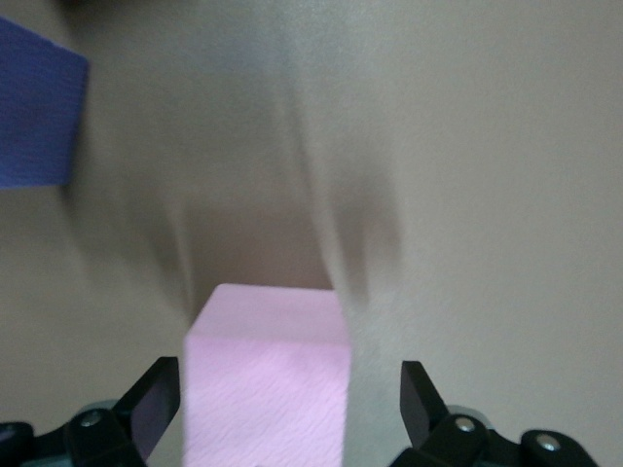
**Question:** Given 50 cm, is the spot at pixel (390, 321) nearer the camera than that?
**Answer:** Yes

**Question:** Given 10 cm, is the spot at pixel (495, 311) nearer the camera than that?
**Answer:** No

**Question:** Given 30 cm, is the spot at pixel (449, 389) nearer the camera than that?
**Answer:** Yes

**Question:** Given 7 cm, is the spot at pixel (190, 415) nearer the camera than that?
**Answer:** No

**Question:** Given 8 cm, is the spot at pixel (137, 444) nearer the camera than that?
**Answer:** No

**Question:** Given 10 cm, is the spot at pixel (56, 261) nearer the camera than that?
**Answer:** No

